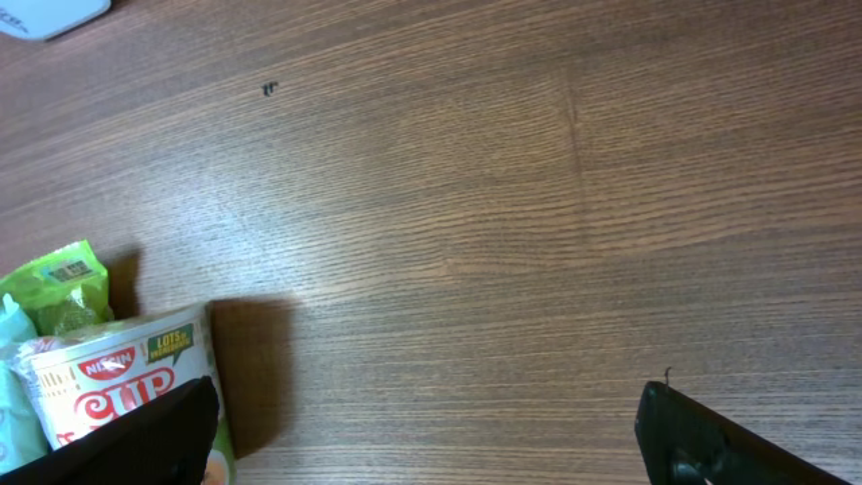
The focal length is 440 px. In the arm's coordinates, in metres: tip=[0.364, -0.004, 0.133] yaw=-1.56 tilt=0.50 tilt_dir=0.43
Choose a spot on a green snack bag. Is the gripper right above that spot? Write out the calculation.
Green snack bag: at (58, 284)
Spot straight below the gripper: (486, 313)
Offset right in the picture ≈ -0.276 m
Offset up in the picture ≈ 0.009 m
Picture right, in the arm's axes = (cos(yaw), sin(yaw)) = (cos(-1.56), sin(-1.56)) = (0.011, -1.000)
Picture up, in the arm's axes = (-sin(yaw), cos(yaw)) = (1.000, 0.011)
Move = offset right × picture right + offset up × picture up = -0.276 × (0.011, -1.000) + 0.009 × (1.000, 0.011) = (0.006, 0.276) m
Target = tip + move = (0.364, -0.004) + (0.006, 0.276) = (0.370, 0.272) m
Length of the move = √(0.006² + 0.276²) = 0.276 m
Lined up (within 0.02 m)? 0.276 ≥ 0.02, so no
